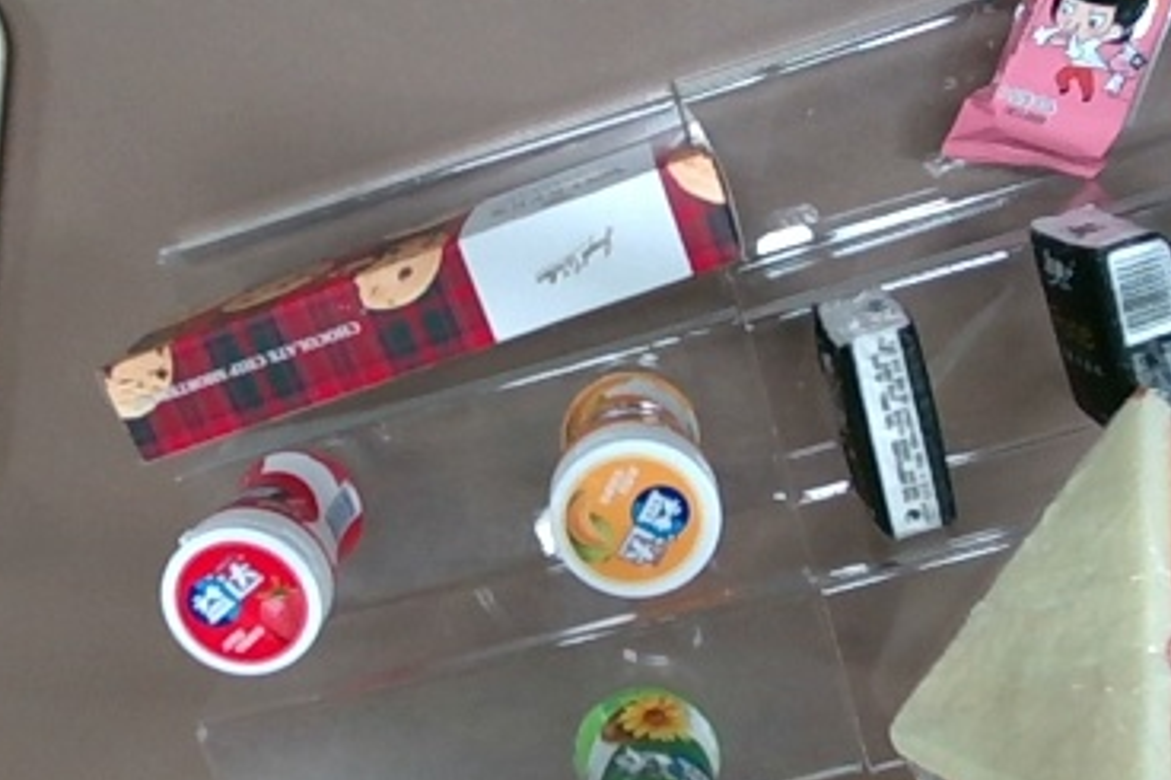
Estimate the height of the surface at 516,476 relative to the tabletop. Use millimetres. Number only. 33
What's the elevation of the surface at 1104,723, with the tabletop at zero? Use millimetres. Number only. 223
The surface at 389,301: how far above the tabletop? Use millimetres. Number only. 110
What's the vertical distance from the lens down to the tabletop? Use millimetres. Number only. 535
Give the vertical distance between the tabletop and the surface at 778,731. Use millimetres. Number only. 146
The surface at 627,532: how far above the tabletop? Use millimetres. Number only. 169
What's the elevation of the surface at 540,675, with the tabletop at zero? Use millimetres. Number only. 146
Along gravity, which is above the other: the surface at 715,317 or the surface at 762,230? surface at 715,317
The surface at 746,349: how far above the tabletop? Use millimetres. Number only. 23
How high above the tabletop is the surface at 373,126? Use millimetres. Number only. 0
